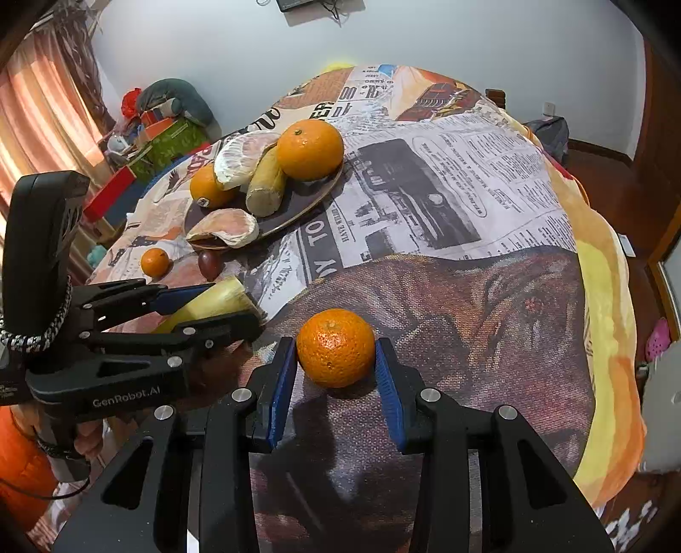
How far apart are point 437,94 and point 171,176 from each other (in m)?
0.56

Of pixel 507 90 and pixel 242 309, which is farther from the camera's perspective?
pixel 507 90

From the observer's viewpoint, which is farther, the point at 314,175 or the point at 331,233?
the point at 314,175

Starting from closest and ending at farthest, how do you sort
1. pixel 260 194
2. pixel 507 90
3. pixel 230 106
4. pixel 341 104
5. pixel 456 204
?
pixel 456 204 → pixel 260 194 → pixel 341 104 → pixel 507 90 → pixel 230 106

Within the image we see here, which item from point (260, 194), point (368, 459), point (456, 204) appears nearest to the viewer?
point (368, 459)

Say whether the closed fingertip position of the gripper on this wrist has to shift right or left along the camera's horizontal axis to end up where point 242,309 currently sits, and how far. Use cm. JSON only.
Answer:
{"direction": "left", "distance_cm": 5.7}

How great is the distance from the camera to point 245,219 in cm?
21.2

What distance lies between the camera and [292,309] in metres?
0.17

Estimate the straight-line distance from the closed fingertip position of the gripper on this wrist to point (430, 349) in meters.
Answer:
0.05

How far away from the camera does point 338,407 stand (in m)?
0.12

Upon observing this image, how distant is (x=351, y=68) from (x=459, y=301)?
68.2 cm

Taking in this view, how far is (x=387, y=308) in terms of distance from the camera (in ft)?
0.50

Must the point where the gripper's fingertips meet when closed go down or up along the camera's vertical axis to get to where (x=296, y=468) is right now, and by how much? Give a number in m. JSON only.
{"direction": "down", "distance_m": 0.055}

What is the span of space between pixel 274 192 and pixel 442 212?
15.0 cm

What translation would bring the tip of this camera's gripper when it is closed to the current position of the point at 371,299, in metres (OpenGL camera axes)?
(0.023, 0.026, -0.030)

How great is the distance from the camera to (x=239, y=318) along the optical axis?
15.0cm

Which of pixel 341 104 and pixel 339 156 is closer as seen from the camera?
pixel 339 156

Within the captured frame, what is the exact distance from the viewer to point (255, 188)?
0.740 feet

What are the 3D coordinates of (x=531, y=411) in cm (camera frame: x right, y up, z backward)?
(11.1, -7.2, -10.2)

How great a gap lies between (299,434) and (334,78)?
0.69 meters

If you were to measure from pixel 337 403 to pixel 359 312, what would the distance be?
0.180ft

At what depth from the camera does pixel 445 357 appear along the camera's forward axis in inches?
5.23

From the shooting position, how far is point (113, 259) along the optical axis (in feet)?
1.22

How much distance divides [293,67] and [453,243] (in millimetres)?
1548

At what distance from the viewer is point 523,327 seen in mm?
134

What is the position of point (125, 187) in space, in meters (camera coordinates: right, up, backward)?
(-0.942, 0.432, -0.867)

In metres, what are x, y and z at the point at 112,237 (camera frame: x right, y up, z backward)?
(-0.967, 0.196, -0.846)
